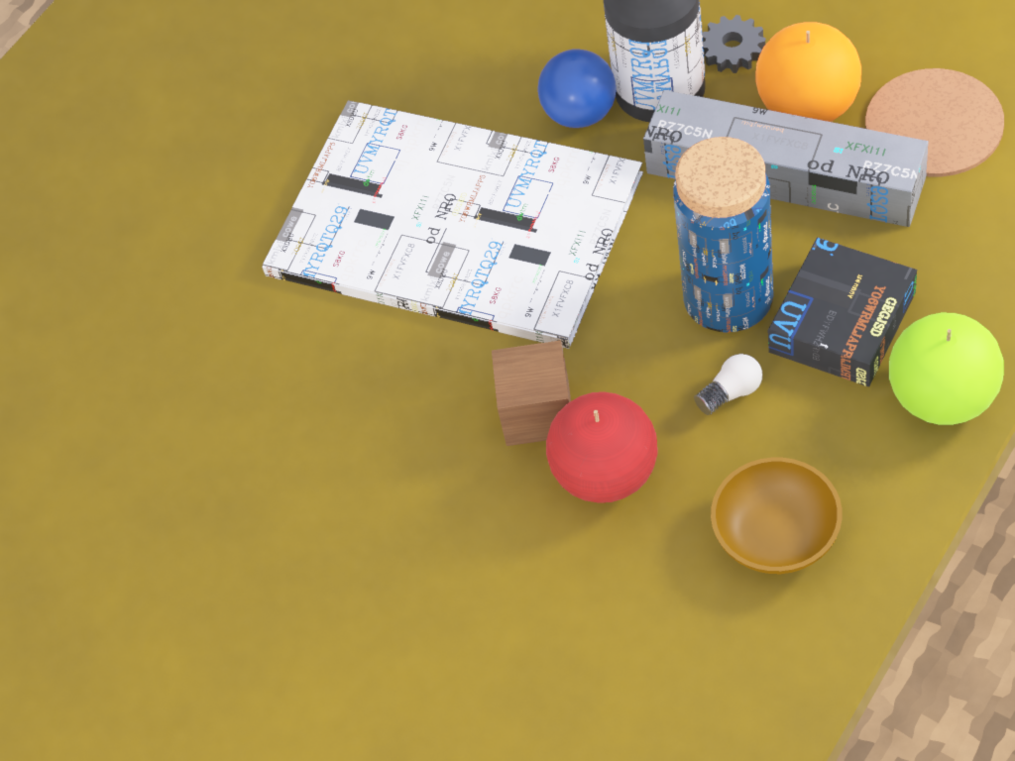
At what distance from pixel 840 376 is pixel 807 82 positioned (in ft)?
0.71

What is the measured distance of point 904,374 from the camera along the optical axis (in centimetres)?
133.3

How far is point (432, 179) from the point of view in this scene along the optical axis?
4.984 feet

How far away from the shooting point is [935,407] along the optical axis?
1329 mm

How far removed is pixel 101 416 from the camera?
1.46 metres

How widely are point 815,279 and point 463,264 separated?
0.25 metres

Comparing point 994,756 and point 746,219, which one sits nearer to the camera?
point 746,219

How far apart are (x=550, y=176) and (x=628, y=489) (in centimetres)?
27.9

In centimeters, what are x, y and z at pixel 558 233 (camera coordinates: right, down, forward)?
(3.6, -10.3, 147.8)

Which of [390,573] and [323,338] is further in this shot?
[323,338]

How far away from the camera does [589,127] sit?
154.3 centimetres

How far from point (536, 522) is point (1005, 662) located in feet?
3.53

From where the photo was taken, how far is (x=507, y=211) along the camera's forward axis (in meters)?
1.50

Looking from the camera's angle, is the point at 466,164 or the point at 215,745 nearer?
the point at 215,745

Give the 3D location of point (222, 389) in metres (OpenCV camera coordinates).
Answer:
(-0.197, 0.007, 1.455)

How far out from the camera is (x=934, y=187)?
147.4cm

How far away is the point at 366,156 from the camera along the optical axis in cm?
153.9

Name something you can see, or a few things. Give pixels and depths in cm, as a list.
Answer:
- bowl (776, 515): 134.2 cm
